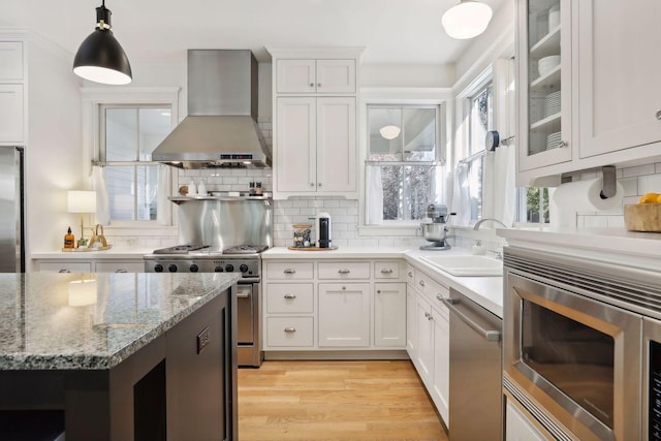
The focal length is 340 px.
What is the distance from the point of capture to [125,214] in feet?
12.2

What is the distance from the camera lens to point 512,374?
3.66 feet

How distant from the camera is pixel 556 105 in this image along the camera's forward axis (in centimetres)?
136

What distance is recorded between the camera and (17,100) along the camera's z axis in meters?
3.02

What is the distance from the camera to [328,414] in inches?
87.6

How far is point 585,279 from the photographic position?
789 millimetres

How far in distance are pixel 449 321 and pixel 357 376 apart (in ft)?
4.07

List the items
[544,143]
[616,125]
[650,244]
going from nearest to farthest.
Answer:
[650,244], [616,125], [544,143]

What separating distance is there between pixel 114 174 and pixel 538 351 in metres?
4.11

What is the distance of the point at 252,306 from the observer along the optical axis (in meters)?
2.94

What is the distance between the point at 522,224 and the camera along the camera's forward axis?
2.34 meters

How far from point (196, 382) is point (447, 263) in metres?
1.93

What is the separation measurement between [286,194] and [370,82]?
1519 millimetres

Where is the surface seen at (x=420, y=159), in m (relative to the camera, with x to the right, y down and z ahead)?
(0.96, -0.65, 3.65)

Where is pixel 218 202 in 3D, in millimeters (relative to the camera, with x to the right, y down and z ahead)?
(-1163, -182, 3547)

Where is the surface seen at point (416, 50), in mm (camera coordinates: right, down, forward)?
(827, -1635, 3277)

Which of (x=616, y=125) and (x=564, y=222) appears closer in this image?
(x=616, y=125)

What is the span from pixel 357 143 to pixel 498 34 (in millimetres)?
1385

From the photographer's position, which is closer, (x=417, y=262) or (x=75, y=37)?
(x=417, y=262)

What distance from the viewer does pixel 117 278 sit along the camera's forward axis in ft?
5.08

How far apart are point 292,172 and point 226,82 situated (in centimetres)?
111

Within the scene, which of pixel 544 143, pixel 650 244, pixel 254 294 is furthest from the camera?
pixel 254 294

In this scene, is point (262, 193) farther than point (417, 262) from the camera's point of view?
Yes
